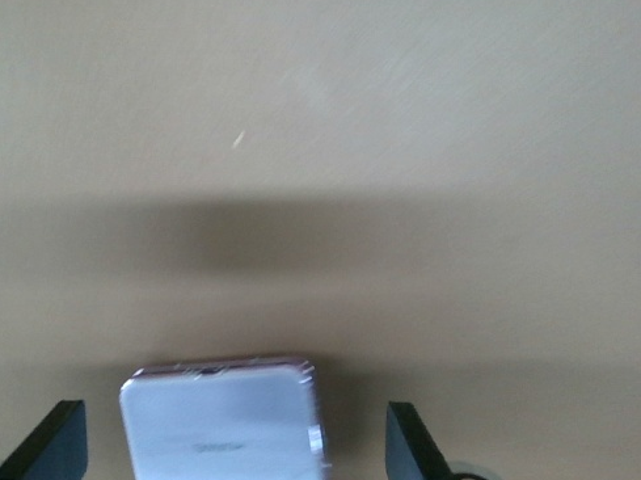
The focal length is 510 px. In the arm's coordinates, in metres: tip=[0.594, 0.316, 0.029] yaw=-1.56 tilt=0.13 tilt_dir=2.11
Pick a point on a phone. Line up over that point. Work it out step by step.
Phone: pixel (227, 454)
Spot straight below the gripper: (240, 402)
Offset right in the image: about -0.006 m
Offset up in the image: about -0.020 m
Image right, in the arm's axes = (cos(yaw), sin(yaw)) = (cos(-1.56), sin(-1.56)) = (0.011, -1.000)
Image up, in the arm's axes = (-sin(yaw), cos(yaw)) = (1.000, 0.011)
Move = offset right * image right + offset up * image up = -0.006 * (0.011, -1.000) + (-0.020) * (1.000, 0.011) = (-0.020, 0.006) m
New position = tip + move = (0.594, 0.316) + (-0.020, 0.006) = (0.574, 0.322) m
Distance to move = sqrt((-0.020)^2 + 0.006^2) = 0.021 m
Lined up to begin with (within 0.02 m)? 0.021 >= 0.02, so no
